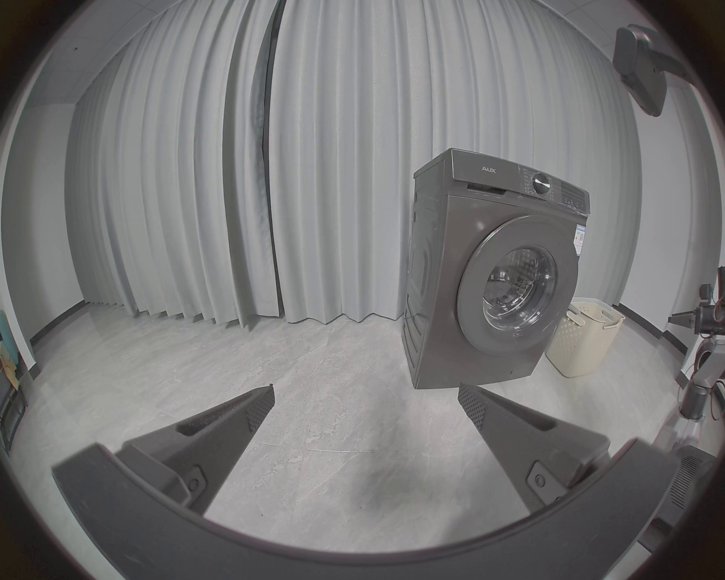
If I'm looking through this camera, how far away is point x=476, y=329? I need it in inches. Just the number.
22.1
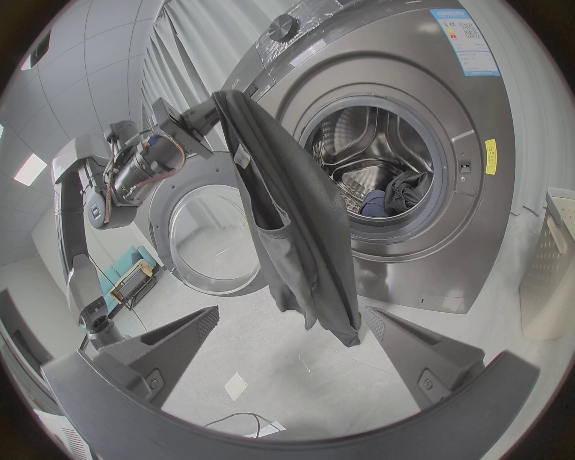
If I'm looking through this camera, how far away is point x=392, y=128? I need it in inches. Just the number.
14.8
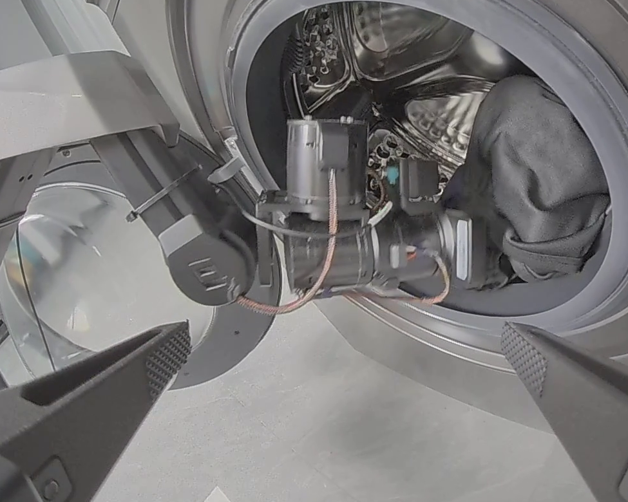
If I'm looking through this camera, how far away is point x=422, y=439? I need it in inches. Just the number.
21.1
